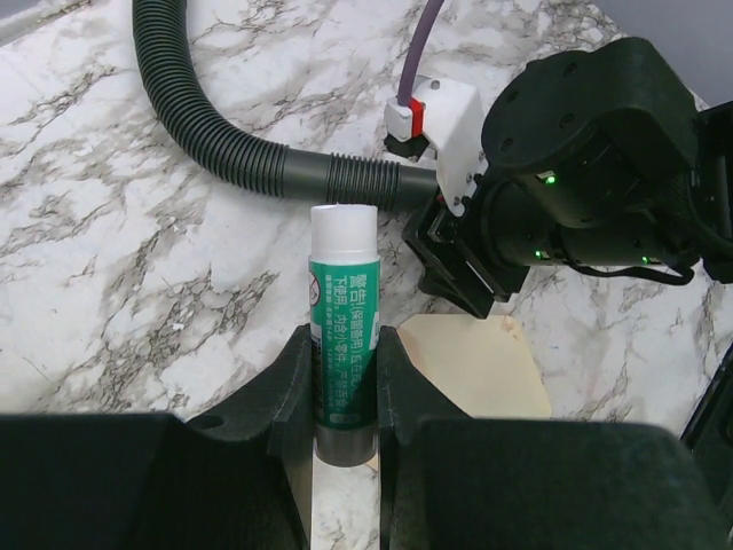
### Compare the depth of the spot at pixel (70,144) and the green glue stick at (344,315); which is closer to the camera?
the green glue stick at (344,315)

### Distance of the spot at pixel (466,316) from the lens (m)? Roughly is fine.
approx. 0.41 metres

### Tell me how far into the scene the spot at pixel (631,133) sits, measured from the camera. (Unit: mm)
approx. 172 millimetres

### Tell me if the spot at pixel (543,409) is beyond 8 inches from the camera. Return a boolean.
true

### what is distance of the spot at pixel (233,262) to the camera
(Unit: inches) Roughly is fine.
approx. 15 inches

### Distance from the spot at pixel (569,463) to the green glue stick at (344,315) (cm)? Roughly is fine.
approx. 9 centimetres

